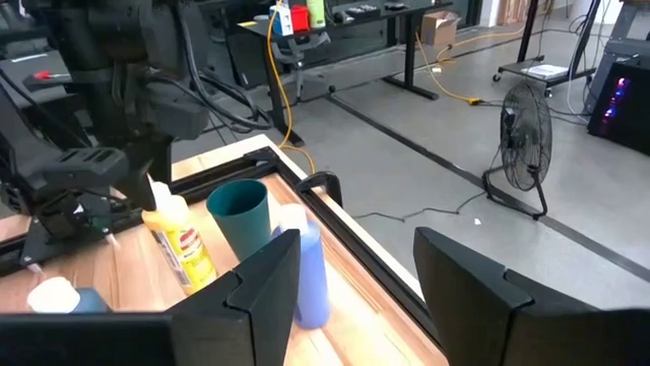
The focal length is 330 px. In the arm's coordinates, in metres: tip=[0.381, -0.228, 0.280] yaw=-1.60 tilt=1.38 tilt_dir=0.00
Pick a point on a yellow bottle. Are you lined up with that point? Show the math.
Yellow bottle: pixel (175, 232)
Going straight down, the gripper lands: below the image
Offset right in the image ~ -0.212 m
Offset up in the image ~ 0.211 m
Image right, in the arm's axes = (cos(yaw), sin(yaw)) = (cos(-1.60), sin(-1.60)) = (-0.029, -1.000)
Image up, in the arm's axes = (-sin(yaw), cos(yaw)) = (1.000, -0.029)
Move = offset right * image right + offset up * image up = -0.212 * (-0.029, -1.000) + 0.211 * (1.000, -0.029) = (0.217, 0.206) m
Target = tip + move = (0.381, -0.228) + (0.217, 0.206) = (0.598, -0.022) m
Distance to move = sqrt(0.217**2 + 0.206**2) = 0.299 m
Lined up (within 0.02 m)? 0.299 >= 0.02, so no
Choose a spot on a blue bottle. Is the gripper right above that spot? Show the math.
Blue bottle: pixel (312, 311)
Going straight down, the gripper lands: below the image
Offset right in the image ~ -0.060 m
Offset up in the image ~ 0.155 m
Image right, in the arm's axes = (cos(yaw), sin(yaw)) = (cos(-1.60), sin(-1.60)) = (-0.029, -1.000)
Image up, in the arm's axes = (-sin(yaw), cos(yaw)) = (1.000, -0.029)
Move = offset right * image right + offset up * image up = -0.060 * (-0.029, -1.000) + 0.155 * (1.000, -0.029) = (0.157, 0.056) m
Target = tip + move = (0.381, -0.228) + (0.157, 0.056) = (0.538, -0.172) m
Distance to move = sqrt(0.157**2 + 0.056**2) = 0.167 m
Lined up (within 0.02 m)? 0.167 >= 0.02, so no
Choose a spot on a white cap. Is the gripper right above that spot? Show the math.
White cap: pixel (53, 298)
Going straight down, the gripper lands: below the image
Offset right in the image ~ -0.248 m
Offset up in the image ~ 0.088 m
Image right, in the arm's axes = (cos(yaw), sin(yaw)) = (cos(-1.60), sin(-1.60)) = (-0.029, -1.000)
Image up, in the arm's axes = (-sin(yaw), cos(yaw)) = (1.000, -0.029)
Move = offset right * image right + offset up * image up = -0.248 * (-0.029, -1.000) + 0.088 * (1.000, -0.029) = (0.095, 0.245) m
Target = tip + move = (0.381, -0.228) + (0.095, 0.245) = (0.476, 0.017) m
Distance to move = sqrt(0.095**2 + 0.245**2) = 0.263 m
Lined up (within 0.02 m)? 0.263 >= 0.02, so no
